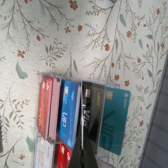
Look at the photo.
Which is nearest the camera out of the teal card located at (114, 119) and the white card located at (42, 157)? It looks like the teal card is nearer.
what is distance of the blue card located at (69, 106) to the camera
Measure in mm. I'd say 153 millimeters.
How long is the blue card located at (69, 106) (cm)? 8.9 centimeters.
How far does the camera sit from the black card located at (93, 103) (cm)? Estimated at 14.0 centimeters.
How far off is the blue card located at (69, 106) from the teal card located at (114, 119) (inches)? Close to 2.6 inches.
